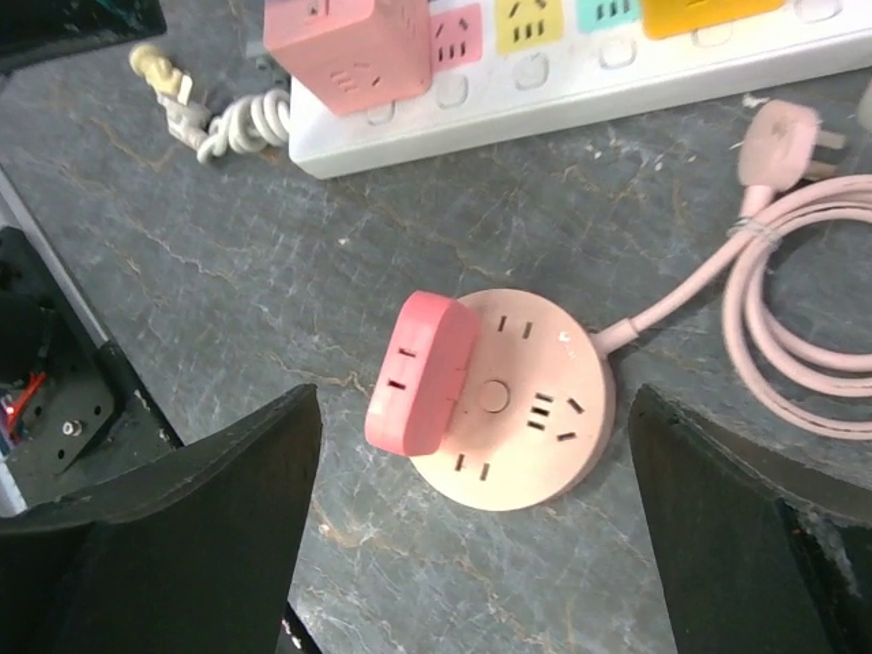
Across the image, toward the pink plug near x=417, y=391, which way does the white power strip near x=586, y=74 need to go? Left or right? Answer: left
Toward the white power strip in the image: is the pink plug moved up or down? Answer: up
